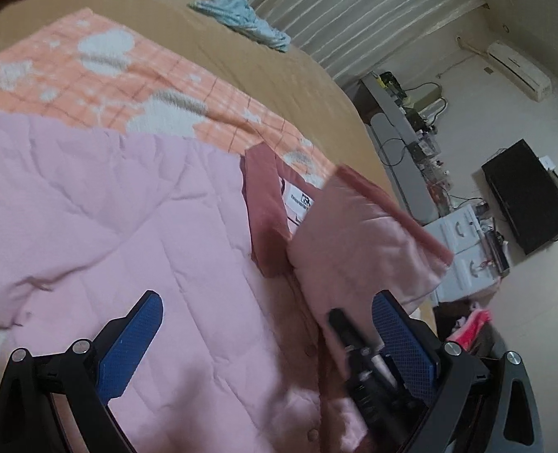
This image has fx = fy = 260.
Prompt: Find the depth of the light blue garment at (x=240, y=21). (Use "none" if it's out of view.)
Response: 25.0 inches

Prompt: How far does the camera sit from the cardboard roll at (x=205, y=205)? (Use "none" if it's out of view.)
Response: none

Prompt: Is the lifted sleeve at (x=361, y=246) at less than 7 inches from the camera? Answer yes or no. (Use "none" if it's out of view.)
Response: No

Prompt: Locate an orange checked blanket and estimate the distance from the camera (inches). (Use "none" if it's out of view.)
Response: (x=99, y=71), 8.8 inches

Prompt: How far away from the viewer does the spot at (x=128, y=261) sit?
Response: 6.3 inches

Prompt: Does this frame include the dark pink collar? Answer yes or no.
Response: Yes

Prompt: Is the spot at (x=276, y=335) more distant from the camera than 7 inches? Answer yes or no.
Response: Yes

